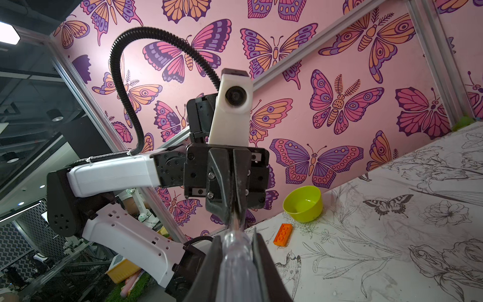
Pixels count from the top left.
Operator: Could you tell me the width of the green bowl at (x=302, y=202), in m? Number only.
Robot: 0.111
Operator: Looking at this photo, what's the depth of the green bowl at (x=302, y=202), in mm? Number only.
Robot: 515
